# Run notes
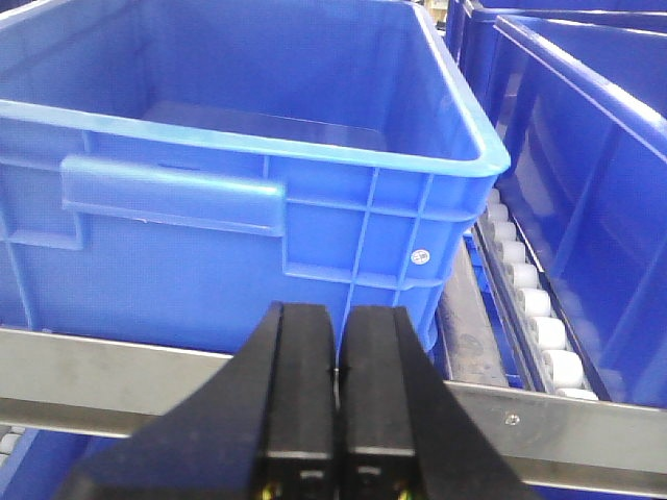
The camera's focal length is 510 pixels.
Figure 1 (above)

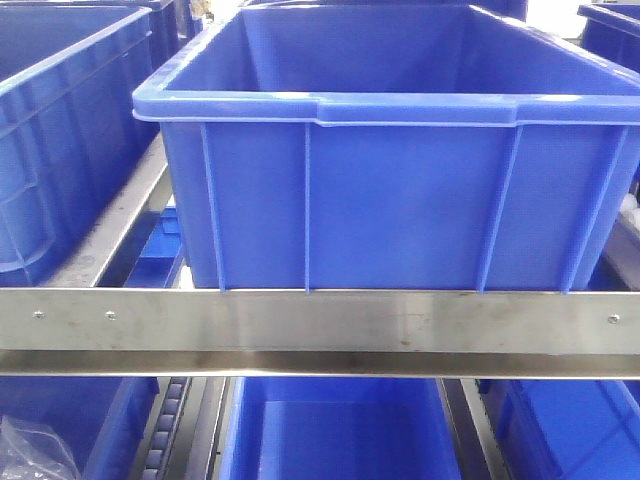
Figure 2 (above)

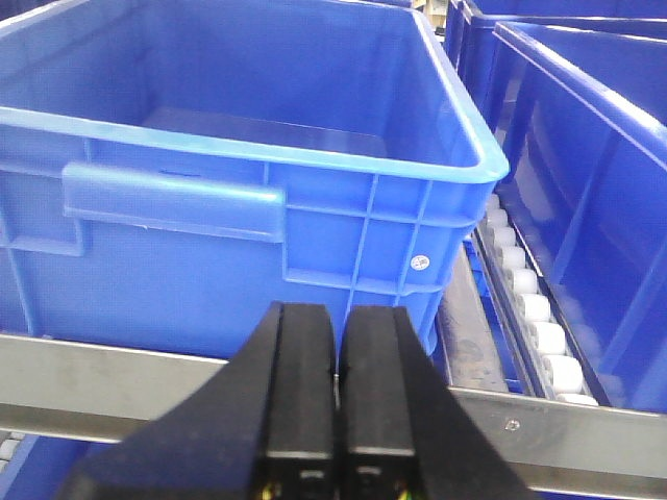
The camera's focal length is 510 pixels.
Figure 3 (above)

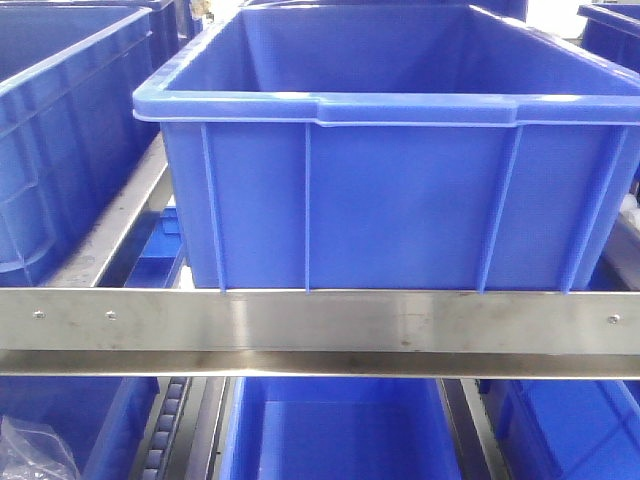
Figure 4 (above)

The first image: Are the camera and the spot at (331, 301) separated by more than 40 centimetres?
No.

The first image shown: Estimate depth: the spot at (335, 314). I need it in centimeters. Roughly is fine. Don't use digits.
Thirty-one centimetres.

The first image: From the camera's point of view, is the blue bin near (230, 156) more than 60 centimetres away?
No.

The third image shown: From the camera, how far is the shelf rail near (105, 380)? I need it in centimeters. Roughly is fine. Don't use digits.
Thirty-four centimetres.

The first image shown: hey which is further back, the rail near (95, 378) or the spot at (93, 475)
The rail near (95, 378).

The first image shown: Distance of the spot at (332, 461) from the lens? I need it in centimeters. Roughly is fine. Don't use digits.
Seven centimetres.

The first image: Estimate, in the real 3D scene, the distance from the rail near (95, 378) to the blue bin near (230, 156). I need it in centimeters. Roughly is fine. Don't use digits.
Twenty centimetres.

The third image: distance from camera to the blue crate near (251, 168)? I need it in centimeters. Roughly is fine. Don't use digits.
Twenty-five centimetres.

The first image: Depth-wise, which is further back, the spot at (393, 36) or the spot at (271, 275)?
The spot at (393, 36).

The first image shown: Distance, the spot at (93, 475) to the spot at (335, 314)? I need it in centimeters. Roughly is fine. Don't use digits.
Twenty-five centimetres.

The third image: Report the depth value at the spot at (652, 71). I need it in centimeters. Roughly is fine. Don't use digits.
Sixty-one centimetres.

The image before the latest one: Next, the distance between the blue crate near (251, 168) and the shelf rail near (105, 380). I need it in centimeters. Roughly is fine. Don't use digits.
Nineteen centimetres.

